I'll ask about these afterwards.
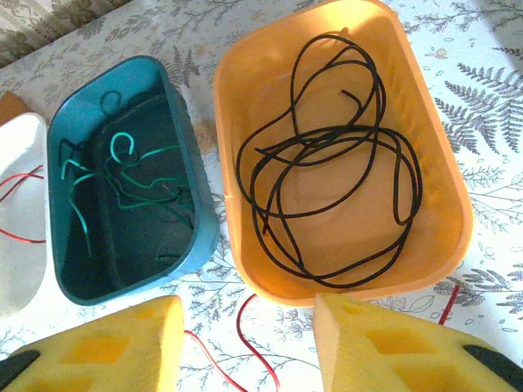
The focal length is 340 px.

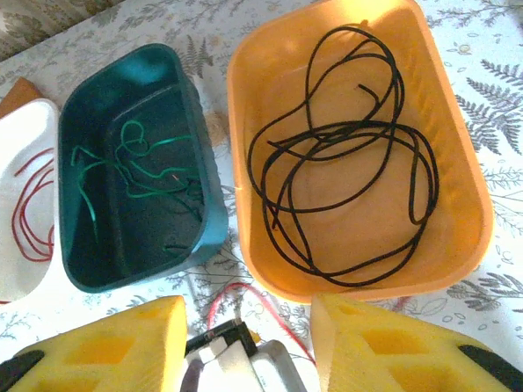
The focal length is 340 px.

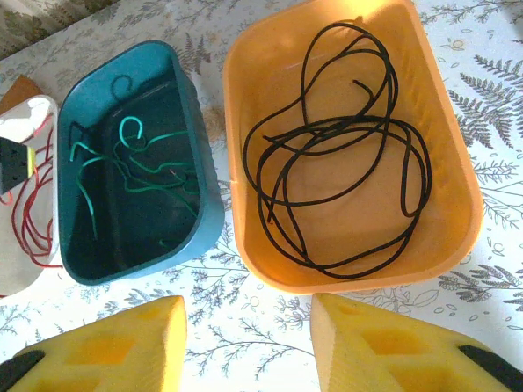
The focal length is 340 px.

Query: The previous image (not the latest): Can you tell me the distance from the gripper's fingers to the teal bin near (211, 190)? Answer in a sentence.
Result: The distance from the fingertips to the teal bin near (211, 190) is 19.7 cm.
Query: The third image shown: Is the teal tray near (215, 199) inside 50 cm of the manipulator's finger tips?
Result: yes
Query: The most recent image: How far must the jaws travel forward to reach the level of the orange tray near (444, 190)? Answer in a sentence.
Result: The forward offset of the orange tray near (444, 190) from the gripper's fingertips along the gripper's axis is 15.9 cm.
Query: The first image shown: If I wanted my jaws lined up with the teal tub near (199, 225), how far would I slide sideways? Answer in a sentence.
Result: To line the gripper up with the teal tub near (199, 225), it needs to move 3.6 cm to the left.
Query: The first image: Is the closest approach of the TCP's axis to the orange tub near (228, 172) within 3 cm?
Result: no
